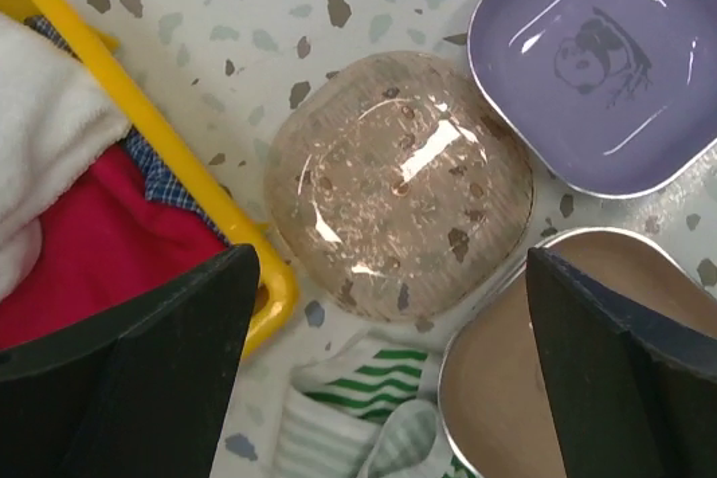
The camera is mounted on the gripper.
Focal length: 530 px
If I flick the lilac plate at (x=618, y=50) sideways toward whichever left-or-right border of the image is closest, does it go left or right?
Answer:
right
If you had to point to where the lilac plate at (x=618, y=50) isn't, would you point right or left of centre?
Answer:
left
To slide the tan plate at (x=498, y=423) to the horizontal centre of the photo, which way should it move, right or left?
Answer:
left
